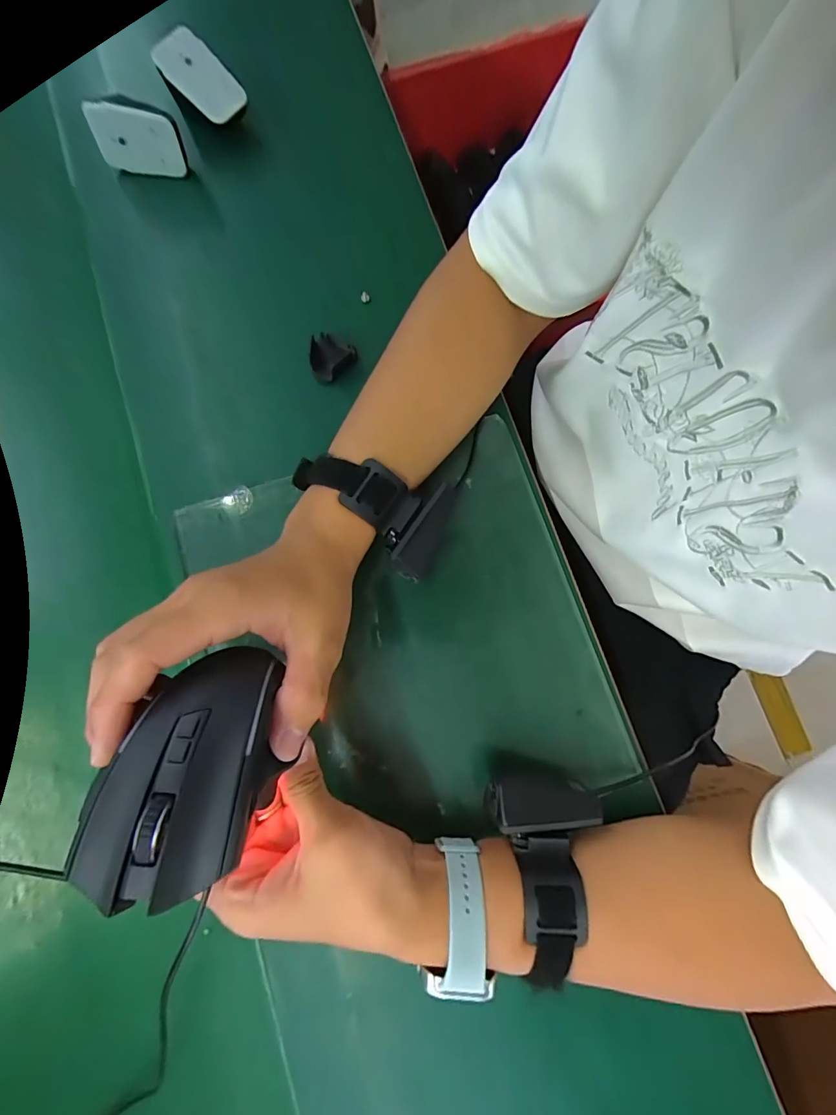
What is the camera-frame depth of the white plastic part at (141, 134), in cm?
36.3
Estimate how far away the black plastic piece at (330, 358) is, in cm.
35.3
